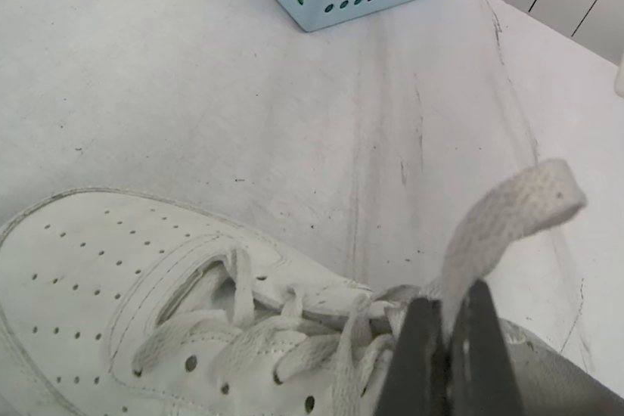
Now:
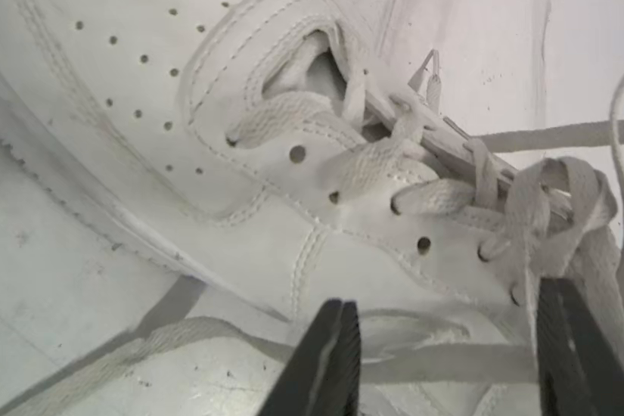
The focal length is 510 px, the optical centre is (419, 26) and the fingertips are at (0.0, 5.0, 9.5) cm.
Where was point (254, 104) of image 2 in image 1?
[149, 334]
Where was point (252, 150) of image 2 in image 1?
[153, 373]
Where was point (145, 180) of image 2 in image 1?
out of view
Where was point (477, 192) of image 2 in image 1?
[343, 337]
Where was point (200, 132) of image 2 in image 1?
[117, 375]
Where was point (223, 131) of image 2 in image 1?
[129, 366]
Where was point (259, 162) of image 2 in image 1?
[162, 382]
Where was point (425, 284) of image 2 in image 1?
out of view
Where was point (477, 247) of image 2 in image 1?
[347, 385]
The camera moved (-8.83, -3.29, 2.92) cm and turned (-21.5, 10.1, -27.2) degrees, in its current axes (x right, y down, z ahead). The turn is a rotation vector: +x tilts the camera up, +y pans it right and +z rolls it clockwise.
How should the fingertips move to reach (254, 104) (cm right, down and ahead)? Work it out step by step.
Same point in image 1: (149, 334)
Lens distortion: small
Without the rotation = (149, 334) rotated by (21.5, -10.1, 27.2) degrees = (-17, -33)
Disparity in x = -17 - 254 = -271 px
Pixels from centre = -17 - 419 = -436 px
Depth = (focal length * move right - pixels from centre * move ahead) / disparity = (510 * (-8.83) - (-436) * 2.92) / (-271) = (-4503.3 - (-1273.12)) / (-271) = -3230.18 / (-271) = 11.9 cm
Right of the camera = (x - centre x) * depth / focal length = (254 - 419) * 11.9 / 510 = -3.9 cm
Down from the camera = (y - centre y) * depth / focal length = (104 - 26) * 11.9 / 510 = 1.8 cm
Offset = (right, down, depth) - fingertips = (-3.9, 1.8, 11.9) - (0.0, 5.0, 9.5) = (-3.9, -3.2, 2.4) cm
Would the fingertips close on that exact spot? no
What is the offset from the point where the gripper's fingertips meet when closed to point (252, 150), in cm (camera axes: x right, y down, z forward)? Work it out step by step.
Same point in image 1: (153, 373)
Lens distortion: small
Without the rotation = (153, 373) rotated by (21.5, -10.1, 27.2) degrees = (-21, 2)
Disparity in x = -21 - 252 = -273 px
Pixels from centre = -21 - 419 = -440 px
Depth = (focal length * move right - pixels from centre * move ahead) / disparity = (510 * (-8.83) - (-440) * 2.92) / (-273) = (-4503.3 - (-1284.8)) / (-273) = -3218.5 / (-273) = 11.8 cm
Right of the camera ≈ -3.9 cm
Down from the camera ≈ 2.7 cm
Offset = (right, down, depth) - fingertips = (-3.9, 2.7, 11.8) - (0.0, 5.0, 9.5) = (-3.9, -2.3, 2.3) cm
Would the fingertips close on that exact spot? no
